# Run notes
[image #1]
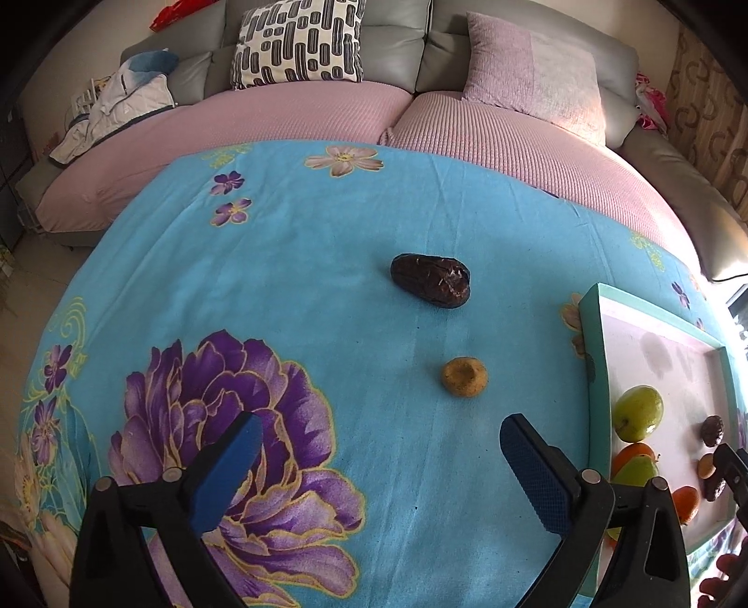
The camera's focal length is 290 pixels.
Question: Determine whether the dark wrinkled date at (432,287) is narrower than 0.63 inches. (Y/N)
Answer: N.

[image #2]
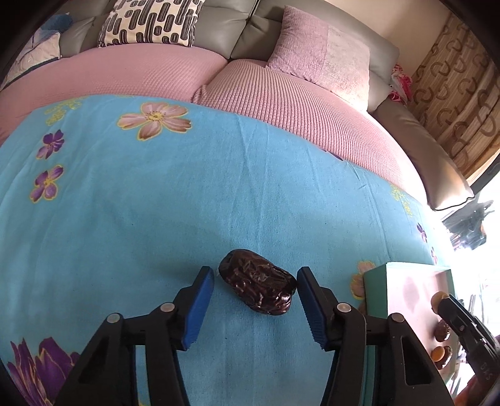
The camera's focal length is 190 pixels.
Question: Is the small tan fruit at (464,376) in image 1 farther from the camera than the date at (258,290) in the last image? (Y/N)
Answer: Y.

